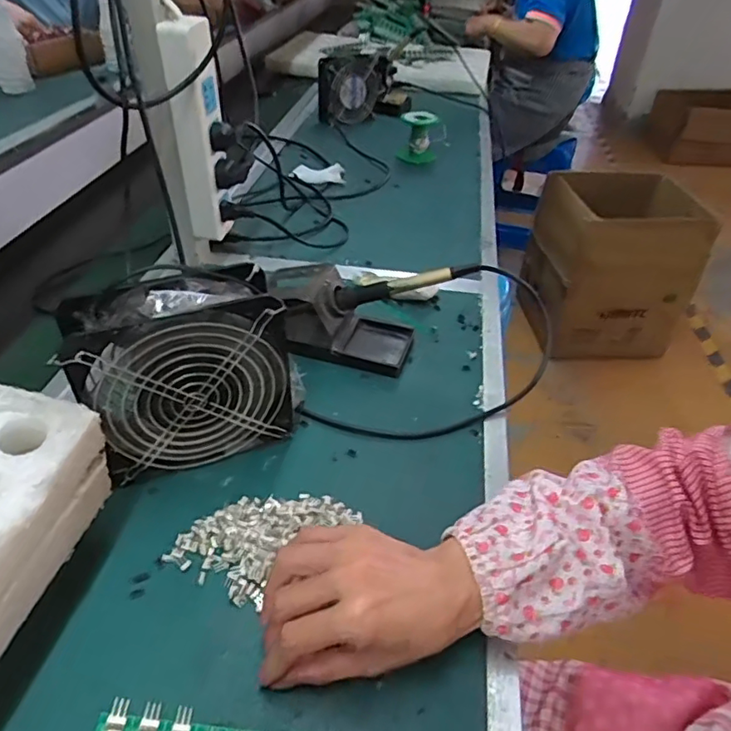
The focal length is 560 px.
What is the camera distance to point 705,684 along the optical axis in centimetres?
48.4

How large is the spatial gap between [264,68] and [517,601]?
1467 millimetres

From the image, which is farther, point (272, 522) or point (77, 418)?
point (272, 522)

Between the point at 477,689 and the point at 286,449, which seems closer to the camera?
the point at 477,689

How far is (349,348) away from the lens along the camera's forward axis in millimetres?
568

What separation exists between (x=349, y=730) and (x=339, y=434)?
8.90 inches

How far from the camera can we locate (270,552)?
0.395 m

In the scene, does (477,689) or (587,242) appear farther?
(587,242)

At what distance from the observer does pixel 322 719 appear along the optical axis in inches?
12.86

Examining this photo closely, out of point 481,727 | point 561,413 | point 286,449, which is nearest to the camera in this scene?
point 481,727

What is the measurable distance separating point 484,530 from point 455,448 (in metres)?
0.132

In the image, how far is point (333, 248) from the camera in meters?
0.743

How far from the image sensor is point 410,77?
1373mm

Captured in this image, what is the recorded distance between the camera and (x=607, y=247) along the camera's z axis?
1.595m

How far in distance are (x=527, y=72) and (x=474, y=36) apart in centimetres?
21.0

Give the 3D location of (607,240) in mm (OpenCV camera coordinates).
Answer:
(686, -354, 1580)

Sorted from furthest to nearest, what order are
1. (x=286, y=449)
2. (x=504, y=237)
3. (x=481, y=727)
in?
(x=504, y=237) > (x=286, y=449) > (x=481, y=727)

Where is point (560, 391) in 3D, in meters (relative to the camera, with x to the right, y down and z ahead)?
(0.654, 0.088, 1.872)

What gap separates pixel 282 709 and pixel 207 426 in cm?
20.3

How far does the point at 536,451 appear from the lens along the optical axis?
1.622m

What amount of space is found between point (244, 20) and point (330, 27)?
0.291 m

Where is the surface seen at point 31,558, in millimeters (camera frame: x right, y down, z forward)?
(-183, 106, 306)

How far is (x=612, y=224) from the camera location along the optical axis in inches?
61.12
